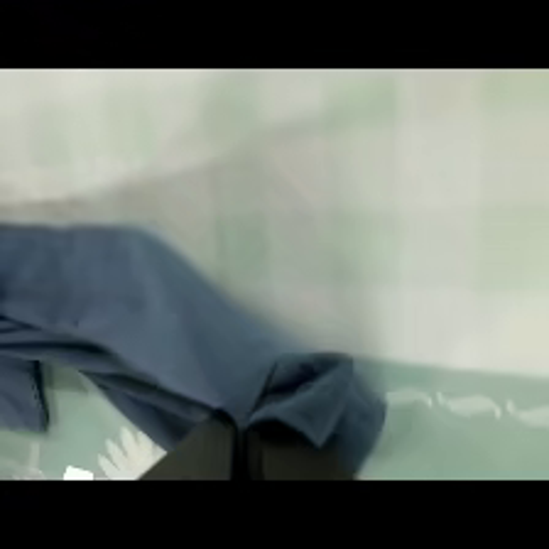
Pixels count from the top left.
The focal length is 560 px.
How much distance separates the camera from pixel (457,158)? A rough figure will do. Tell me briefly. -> From the viewpoint of this photo, pixel (457,158) is 0.27 m away.
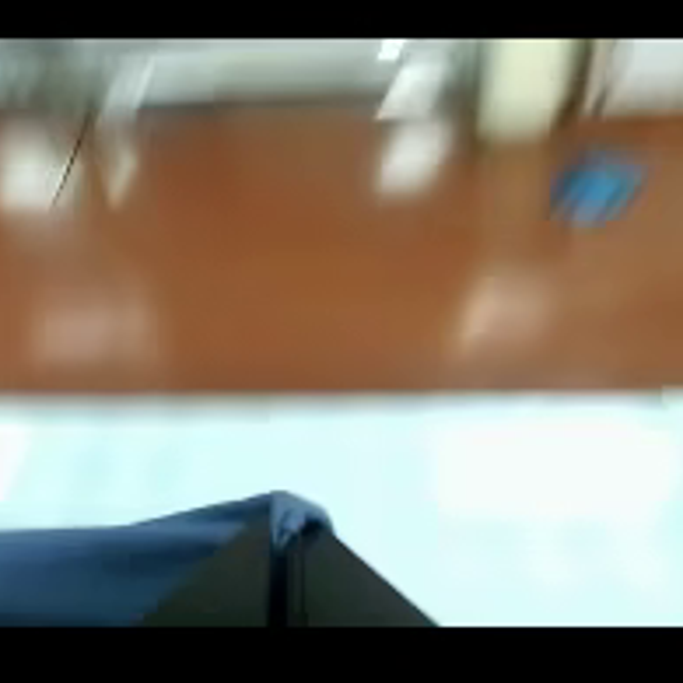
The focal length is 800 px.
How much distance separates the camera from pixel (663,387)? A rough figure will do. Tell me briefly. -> From the viewpoint of this photo, pixel (663,387) is 0.79 m away.
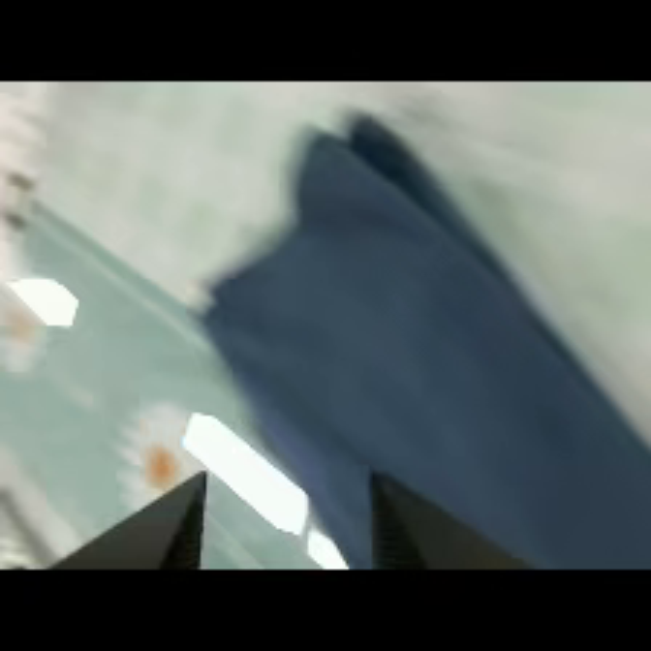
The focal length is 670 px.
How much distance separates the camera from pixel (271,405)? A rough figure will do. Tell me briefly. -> From the viewpoint of this photo, pixel (271,405) is 0.45 m away.
